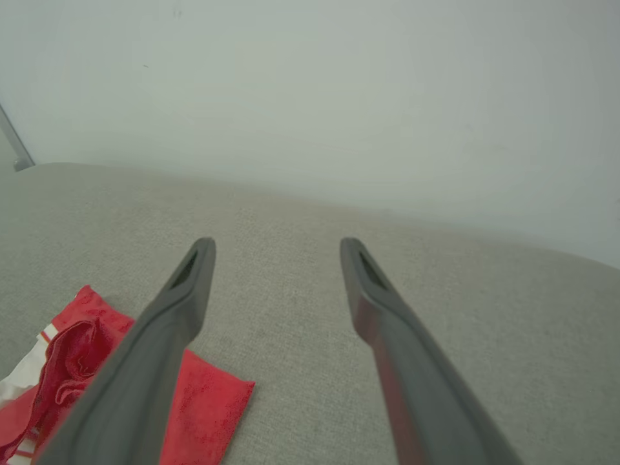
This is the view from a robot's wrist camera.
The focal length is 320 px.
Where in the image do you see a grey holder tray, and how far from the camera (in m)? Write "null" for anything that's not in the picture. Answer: null
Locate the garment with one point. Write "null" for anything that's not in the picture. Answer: (x=77, y=367)
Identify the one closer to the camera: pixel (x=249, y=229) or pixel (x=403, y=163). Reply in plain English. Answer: pixel (x=249, y=229)
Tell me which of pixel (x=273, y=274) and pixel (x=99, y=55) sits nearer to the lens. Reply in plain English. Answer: Pixel (x=273, y=274) is closest.
